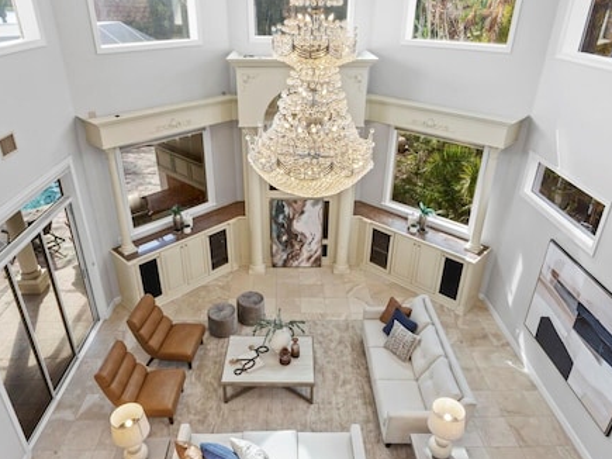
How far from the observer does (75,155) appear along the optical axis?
687 centimetres

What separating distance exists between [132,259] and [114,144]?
2046mm

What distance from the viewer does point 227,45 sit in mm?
8043

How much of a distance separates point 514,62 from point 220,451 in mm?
6684

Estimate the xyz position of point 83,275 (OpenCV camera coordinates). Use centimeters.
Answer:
(-375, 77, 744)

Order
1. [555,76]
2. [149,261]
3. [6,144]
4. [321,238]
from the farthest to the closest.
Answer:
[321,238] > [149,261] > [555,76] > [6,144]

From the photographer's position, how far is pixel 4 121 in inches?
201

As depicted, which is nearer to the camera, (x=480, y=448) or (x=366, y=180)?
(x=480, y=448)

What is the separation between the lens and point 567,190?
6418 mm

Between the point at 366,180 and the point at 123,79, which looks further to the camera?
the point at 366,180

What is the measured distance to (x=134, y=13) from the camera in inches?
274

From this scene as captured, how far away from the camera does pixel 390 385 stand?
630 centimetres

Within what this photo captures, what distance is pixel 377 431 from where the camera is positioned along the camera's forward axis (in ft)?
20.0

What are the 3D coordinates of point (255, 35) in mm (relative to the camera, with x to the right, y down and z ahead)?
(-927, -3510, 8116)

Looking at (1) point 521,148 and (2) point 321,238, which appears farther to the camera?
(2) point 321,238

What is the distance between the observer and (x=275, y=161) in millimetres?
4620

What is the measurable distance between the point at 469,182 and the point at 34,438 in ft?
26.1

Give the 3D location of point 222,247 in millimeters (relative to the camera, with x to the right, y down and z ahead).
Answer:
(-1705, 358, 9136)

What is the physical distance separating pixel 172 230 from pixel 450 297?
5.44 m

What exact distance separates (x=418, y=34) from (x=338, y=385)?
5936mm

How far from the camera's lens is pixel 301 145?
4.39 m

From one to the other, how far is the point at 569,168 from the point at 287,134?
13.5ft

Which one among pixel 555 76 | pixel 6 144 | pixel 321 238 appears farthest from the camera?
pixel 321 238
